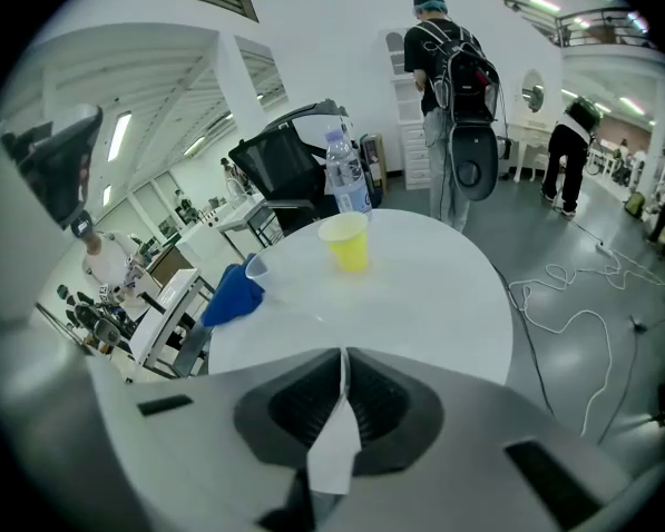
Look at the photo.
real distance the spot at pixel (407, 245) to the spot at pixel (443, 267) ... 8 cm
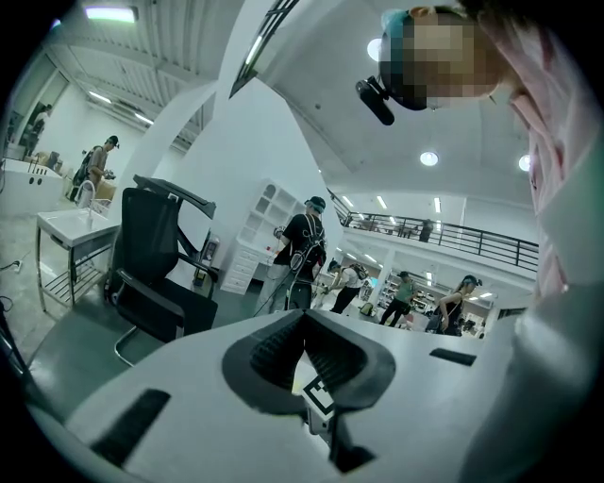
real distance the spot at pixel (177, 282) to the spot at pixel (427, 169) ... 730 cm
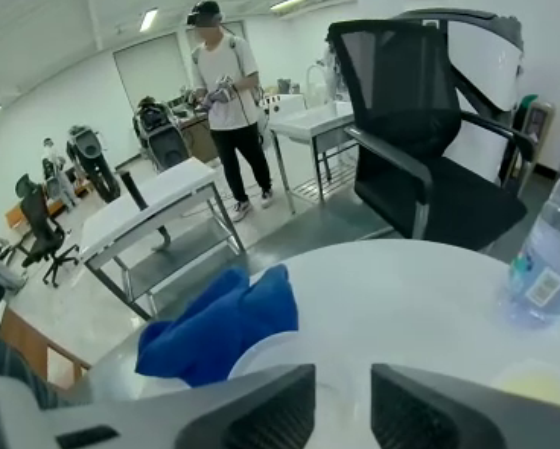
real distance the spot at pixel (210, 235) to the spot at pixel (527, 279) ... 131 cm
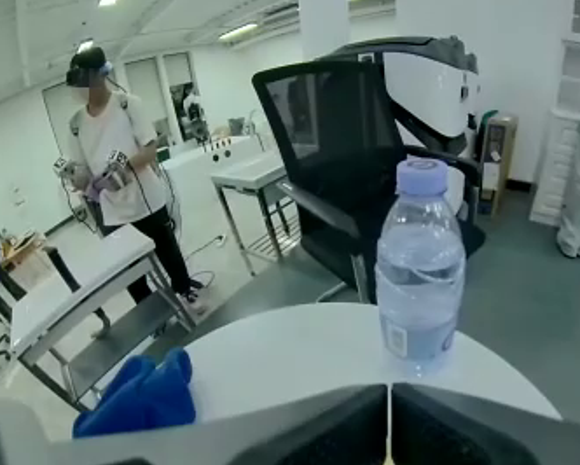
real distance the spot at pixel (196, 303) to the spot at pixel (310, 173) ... 136 cm
